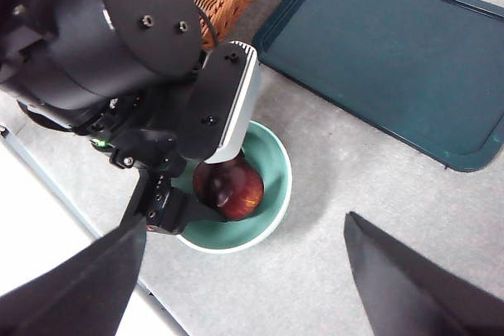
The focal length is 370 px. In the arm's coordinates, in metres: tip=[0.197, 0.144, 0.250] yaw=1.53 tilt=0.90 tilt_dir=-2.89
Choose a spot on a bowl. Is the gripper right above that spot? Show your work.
Bowl: at (276, 170)
Spot straight below the gripper: (333, 289)
Error right in the image ~ -0.036 m
Error up in the image ~ 0.096 m
Image right, in the arm's axes = (cos(yaw), sin(yaw)) = (cos(1.53), sin(1.53)) = (0.041, 0.999)
Image up, in the arm's axes = (-sin(yaw), cos(yaw)) = (-0.999, 0.041)
Move = error right * image right + error up * image up = -0.036 * (0.041, 0.999) + 0.096 * (-0.999, 0.041) = (-0.097, -0.032) m
Target = tip + move = (0.197, 0.144) + (-0.097, -0.032) = (0.100, 0.112) m
Length of the move = sqrt((-0.097)**2 + (-0.032)**2) = 0.102 m
Lined up (within 0.02 m)? 0.102 >= 0.02, so no
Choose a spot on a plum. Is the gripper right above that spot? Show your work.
Plum: at (227, 185)
Spot straight below the gripper: (333, 289)
Error right in the image ~ -0.072 m
Error up in the image ~ 0.076 m
Image right, in the arm's axes = (cos(yaw), sin(yaw)) = (cos(1.53), sin(1.53)) = (0.041, 0.999)
Image up, in the arm's axes = (-sin(yaw), cos(yaw)) = (-0.999, 0.041)
Move = error right * image right + error up * image up = -0.072 * (0.041, 0.999) + 0.076 * (-0.999, 0.041) = (-0.079, -0.069) m
Target = tip + move = (0.197, 0.144) + (-0.079, -0.069) = (0.118, 0.075) m
Length of the move = sqrt((-0.079)**2 + (-0.069)**2) = 0.105 m
Lined up (within 0.02 m)? 0.105 >= 0.02, so no
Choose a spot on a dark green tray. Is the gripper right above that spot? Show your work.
Dark green tray: at (389, 45)
Spot straight below the gripper: (333, 289)
Error right in the image ~ 0.079 m
Error up in the image ~ 0.228 m
Image right, in the arm's axes = (cos(yaw), sin(yaw)) = (cos(1.53), sin(1.53)) = (0.041, 0.999)
Image up, in the arm's axes = (-sin(yaw), cos(yaw)) = (-0.999, 0.041)
Move = error right * image right + error up * image up = 0.079 * (0.041, 0.999) + 0.228 * (-0.999, 0.041) = (-0.225, 0.088) m
Target = tip + move = (0.197, 0.144) + (-0.225, 0.088) = (-0.028, 0.232) m
Length of the move = sqrt((-0.225)**2 + 0.088**2) = 0.242 m
Lined up (within 0.02 m)? 0.242 >= 0.02, so no
